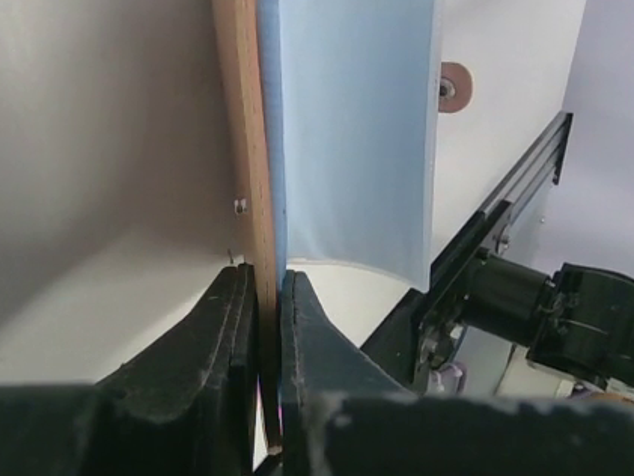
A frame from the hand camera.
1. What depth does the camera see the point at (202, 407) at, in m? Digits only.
0.064
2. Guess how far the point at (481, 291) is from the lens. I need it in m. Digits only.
0.483
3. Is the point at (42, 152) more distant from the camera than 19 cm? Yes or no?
No
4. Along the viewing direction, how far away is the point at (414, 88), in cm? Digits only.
11.6
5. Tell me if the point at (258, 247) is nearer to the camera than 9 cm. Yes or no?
No
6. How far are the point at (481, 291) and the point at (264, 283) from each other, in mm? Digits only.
392
